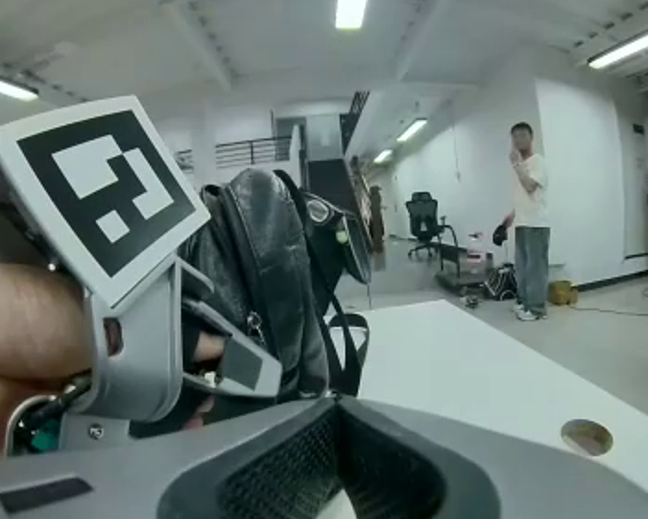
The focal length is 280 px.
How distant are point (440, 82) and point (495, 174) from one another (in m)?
1.43

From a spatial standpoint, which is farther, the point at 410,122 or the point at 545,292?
the point at 410,122

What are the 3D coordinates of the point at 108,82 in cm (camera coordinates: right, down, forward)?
(-252.7, -205.7, 249.0)

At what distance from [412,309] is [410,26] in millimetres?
2978

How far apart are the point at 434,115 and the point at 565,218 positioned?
312.5 centimetres

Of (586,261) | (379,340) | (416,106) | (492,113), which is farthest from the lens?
(416,106)

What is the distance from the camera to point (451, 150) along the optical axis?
423.8 cm

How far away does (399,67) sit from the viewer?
282.3 cm

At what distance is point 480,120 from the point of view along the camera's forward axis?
3.31 metres

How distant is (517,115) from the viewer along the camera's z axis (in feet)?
8.48

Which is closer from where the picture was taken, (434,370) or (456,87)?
(434,370)

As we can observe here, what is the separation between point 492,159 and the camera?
3.23 meters

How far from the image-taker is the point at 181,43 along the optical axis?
7.272 feet

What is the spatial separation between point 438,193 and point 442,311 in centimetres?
482.6

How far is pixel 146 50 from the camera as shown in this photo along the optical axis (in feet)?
7.14

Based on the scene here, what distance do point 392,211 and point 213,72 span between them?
4.00 meters

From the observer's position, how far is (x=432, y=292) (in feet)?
10.73

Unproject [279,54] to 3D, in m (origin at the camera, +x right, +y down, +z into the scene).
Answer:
(-0.509, -2.257, 2.673)

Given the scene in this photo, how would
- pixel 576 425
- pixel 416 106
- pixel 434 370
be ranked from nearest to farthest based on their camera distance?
pixel 576 425, pixel 434 370, pixel 416 106

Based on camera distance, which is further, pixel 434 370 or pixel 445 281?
pixel 445 281

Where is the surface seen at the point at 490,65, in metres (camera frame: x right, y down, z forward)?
(2.091, -2.507, 2.813)

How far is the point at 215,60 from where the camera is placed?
7.895 feet

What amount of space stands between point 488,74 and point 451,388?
13.665ft
